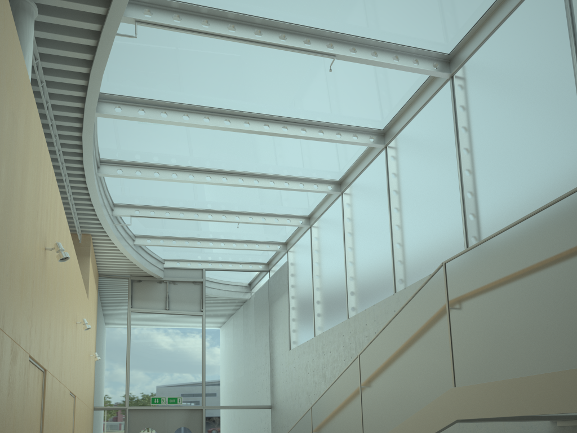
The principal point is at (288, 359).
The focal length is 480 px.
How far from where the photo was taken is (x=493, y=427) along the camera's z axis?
539 centimetres

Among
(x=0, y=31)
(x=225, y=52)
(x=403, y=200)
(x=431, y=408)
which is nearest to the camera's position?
(x=0, y=31)

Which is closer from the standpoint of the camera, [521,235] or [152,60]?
[521,235]

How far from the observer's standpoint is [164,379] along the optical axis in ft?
42.1

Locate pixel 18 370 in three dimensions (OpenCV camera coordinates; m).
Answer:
(-2.03, 0.08, 3.59)

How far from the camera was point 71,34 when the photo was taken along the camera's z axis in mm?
4801

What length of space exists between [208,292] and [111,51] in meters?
8.12

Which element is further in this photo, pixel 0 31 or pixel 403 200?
pixel 403 200

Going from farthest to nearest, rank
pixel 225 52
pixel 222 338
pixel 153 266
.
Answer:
1. pixel 222 338
2. pixel 153 266
3. pixel 225 52

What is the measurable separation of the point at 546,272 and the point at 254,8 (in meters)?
4.50

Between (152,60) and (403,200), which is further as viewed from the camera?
(403,200)

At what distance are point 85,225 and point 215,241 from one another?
3.44 meters

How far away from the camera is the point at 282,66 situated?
6161mm

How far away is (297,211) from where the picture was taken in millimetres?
10746

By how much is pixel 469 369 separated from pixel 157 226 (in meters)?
9.17

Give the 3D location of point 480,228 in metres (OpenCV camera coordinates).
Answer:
(2.30, -1.57, 5.71)

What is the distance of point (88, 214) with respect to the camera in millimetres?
9033

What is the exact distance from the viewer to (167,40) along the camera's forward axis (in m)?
5.58

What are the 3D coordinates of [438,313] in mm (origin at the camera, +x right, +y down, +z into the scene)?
(1218, -378, 3882)

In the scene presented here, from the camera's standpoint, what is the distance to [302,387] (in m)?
11.3

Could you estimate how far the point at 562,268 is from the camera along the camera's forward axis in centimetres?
278

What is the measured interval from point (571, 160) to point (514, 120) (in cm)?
103

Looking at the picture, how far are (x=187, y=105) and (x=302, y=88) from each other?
1626 millimetres
